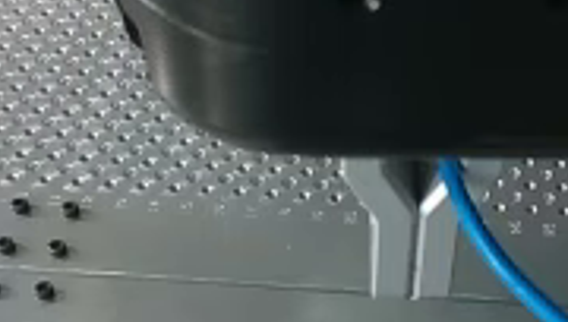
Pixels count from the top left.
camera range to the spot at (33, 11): 71.8 centimetres.
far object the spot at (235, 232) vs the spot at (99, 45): The spot at (99, 45).
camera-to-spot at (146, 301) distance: 53.4 centimetres.
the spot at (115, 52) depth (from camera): 68.5 centimetres.
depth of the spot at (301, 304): 53.1 centimetres.
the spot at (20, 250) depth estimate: 56.2 centimetres.
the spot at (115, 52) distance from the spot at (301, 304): 25.3 centimetres.
